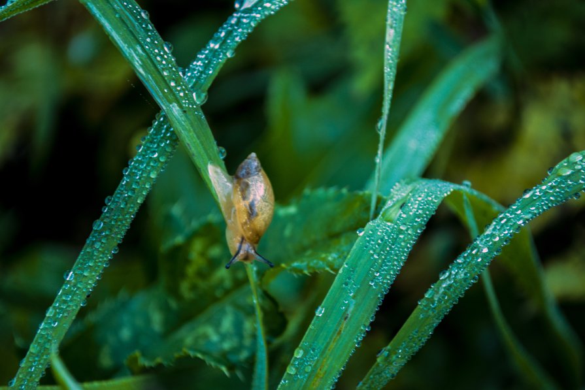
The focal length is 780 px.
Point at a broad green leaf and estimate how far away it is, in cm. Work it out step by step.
Position in the image: (437, 112)
Edge pixels: (380, 189), (497, 36)
Apparent span = √((497 − 380)² + (189 − 36)²) = 193 px
Physical span ≈ 3.5 cm
Distance from the camera = focal length × physical span / apparent span = 780 × 3.5 / 193 = 14.1 cm
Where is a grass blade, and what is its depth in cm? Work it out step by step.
Position in the image: (363, 286)
Edge pixels: (298, 388), (427, 180)
Apparent span = √((427 − 298)² + (388 − 180)²) = 245 px
Physical span ≈ 3.1 cm
Distance from the camera = focal length × physical span / apparent span = 780 × 3.1 / 245 = 9.9 cm
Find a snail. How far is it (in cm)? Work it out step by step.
Position in the image: (244, 208)
Edge pixels: (242, 162), (248, 261)
Apparent span = √((248 − 242)² + (261 − 162)²) = 99 px
Physical span ≈ 1.3 cm
Distance from the camera = focal length × physical span / apparent span = 780 × 1.3 / 99 = 10.2 cm
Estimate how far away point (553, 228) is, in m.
0.16
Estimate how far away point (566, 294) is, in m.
0.15
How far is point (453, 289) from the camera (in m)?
0.10
